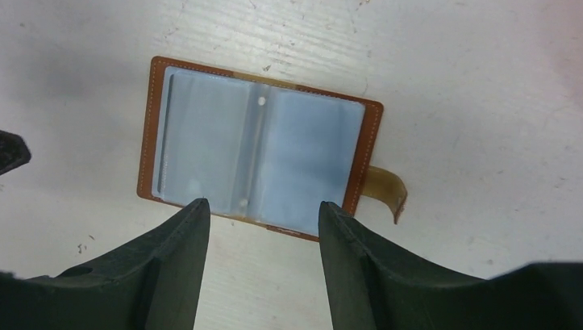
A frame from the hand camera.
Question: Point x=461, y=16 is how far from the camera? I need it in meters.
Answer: 0.22 meters.

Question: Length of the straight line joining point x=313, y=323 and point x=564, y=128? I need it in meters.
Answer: 0.22 meters.

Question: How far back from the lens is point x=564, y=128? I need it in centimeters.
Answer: 23 centimeters.

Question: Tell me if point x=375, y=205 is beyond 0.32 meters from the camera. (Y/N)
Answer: N.

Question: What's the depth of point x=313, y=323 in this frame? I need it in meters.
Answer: 0.27 meters.

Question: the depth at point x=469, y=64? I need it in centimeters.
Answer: 22 centimeters.

